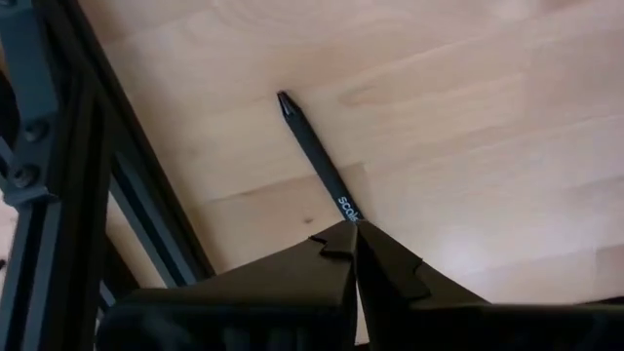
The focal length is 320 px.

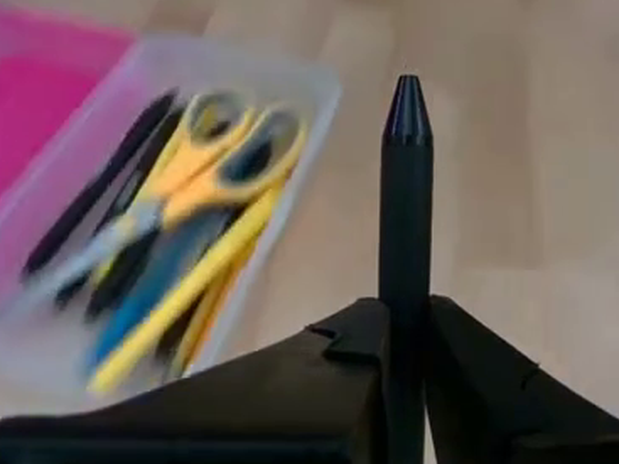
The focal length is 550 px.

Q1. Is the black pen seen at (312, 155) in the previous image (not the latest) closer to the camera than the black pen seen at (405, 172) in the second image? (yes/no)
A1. no

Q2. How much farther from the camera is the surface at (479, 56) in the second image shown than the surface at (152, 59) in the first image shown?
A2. 22.7 centimetres

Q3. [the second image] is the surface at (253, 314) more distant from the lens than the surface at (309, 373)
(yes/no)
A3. yes

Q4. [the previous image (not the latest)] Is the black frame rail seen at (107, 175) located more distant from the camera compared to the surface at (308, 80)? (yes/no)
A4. no

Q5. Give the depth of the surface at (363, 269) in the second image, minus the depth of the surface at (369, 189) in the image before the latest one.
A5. 10.4 centimetres

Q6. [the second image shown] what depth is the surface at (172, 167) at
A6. approx. 30.5 centimetres

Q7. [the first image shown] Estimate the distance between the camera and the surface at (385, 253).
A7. approx. 7.8 centimetres

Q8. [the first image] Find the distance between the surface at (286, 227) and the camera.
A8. approx. 19.5 centimetres

